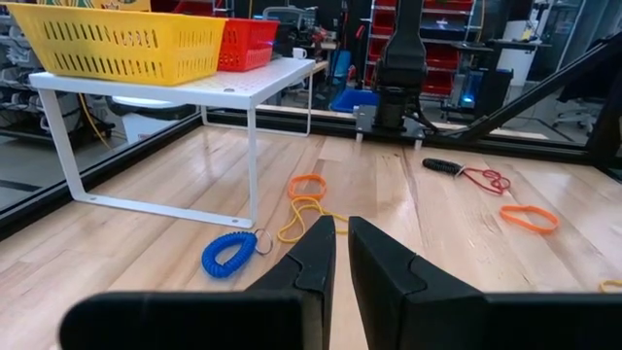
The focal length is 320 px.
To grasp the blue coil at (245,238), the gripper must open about 5.5 centimetres.
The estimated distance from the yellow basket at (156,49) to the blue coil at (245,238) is 17.7 centimetres.
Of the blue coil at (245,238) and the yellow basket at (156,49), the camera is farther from the blue coil.
